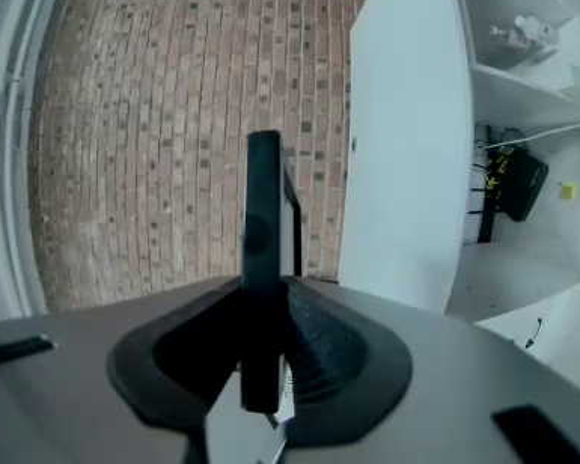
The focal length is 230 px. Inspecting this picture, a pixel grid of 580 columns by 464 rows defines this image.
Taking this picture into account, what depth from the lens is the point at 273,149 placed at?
98mm

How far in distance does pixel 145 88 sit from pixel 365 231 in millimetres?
981

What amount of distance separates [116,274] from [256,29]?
120.0 centimetres

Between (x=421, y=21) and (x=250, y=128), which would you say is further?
(x=250, y=128)

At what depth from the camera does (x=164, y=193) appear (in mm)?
789

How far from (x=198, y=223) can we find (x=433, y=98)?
0.80 metres

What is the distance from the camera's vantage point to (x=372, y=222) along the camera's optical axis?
20.25 inches

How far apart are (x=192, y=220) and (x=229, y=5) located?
3.099 feet

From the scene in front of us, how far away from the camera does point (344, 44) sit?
704mm

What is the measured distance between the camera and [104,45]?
2.102ft

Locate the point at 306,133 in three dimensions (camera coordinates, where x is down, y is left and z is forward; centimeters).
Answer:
(-35.1, -6.5, 76.8)

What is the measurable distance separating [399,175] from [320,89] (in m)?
0.58

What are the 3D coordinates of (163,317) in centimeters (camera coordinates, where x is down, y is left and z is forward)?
(2.9, 3.9, 6.8)

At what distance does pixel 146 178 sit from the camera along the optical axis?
77.5 centimetres

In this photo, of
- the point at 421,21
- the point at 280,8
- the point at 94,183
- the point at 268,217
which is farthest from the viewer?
the point at 94,183

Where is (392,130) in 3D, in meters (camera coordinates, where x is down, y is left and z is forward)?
(-0.171, -0.187, 0.362)

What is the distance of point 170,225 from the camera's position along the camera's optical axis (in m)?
0.81

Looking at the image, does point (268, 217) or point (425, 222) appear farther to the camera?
point (425, 222)

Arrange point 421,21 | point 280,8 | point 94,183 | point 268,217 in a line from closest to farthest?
point 268,217 → point 421,21 → point 280,8 → point 94,183

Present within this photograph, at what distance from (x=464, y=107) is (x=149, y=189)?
37.25 inches

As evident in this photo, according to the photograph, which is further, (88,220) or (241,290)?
(88,220)

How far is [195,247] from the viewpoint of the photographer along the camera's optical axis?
0.83m

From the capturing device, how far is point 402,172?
1.157 feet
